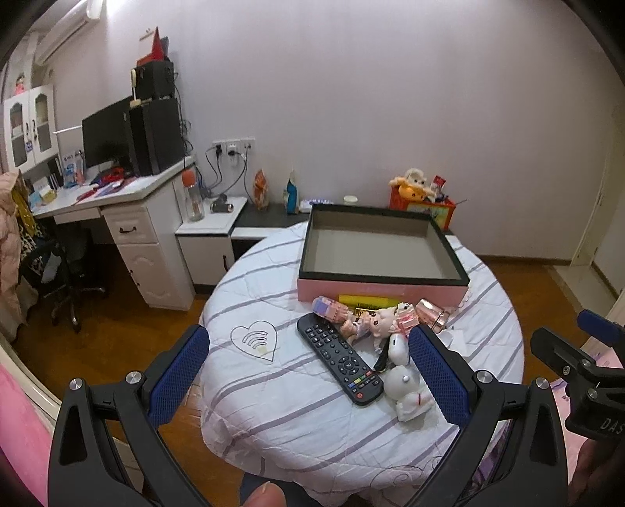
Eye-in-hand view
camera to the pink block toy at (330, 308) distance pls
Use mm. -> 314 millimetres
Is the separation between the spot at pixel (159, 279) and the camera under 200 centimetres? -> yes
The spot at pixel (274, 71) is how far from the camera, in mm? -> 949 millimetres
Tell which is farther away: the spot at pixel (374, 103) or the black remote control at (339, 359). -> the spot at pixel (374, 103)
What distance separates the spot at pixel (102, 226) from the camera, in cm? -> 150.6 centimetres
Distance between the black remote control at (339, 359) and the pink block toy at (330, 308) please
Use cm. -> 6.9 centimetres
